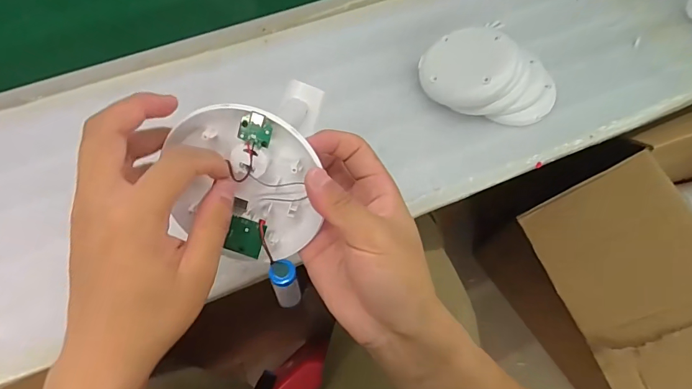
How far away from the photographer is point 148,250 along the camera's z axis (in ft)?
0.668

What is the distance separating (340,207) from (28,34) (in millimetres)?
592

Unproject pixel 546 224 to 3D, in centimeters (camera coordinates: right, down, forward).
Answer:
(27.6, 4.1, 55.8)

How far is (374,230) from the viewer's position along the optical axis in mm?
230

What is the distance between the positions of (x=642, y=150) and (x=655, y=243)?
0.391ft

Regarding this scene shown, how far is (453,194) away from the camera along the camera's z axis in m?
0.453

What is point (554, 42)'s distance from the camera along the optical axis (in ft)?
1.803

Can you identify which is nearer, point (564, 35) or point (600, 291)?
point (600, 291)

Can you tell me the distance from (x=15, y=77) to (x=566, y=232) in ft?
2.518

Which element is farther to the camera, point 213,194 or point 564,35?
point 564,35

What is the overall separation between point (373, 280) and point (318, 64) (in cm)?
35.1

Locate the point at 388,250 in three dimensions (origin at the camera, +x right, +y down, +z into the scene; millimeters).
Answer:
(24, 32, 230)

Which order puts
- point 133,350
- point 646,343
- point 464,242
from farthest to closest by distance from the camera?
point 464,242 → point 646,343 → point 133,350

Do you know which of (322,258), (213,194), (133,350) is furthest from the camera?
(322,258)

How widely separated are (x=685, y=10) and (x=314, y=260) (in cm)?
63.9

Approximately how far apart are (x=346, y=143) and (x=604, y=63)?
443 millimetres

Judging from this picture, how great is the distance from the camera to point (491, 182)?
46.0 cm

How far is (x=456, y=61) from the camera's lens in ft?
1.540

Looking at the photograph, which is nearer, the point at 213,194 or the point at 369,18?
the point at 213,194

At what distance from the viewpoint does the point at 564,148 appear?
18.78 inches

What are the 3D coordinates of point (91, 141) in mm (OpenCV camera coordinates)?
(-134, -28, 213)

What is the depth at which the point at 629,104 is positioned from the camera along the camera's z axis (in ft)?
1.642

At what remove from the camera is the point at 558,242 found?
55.0cm
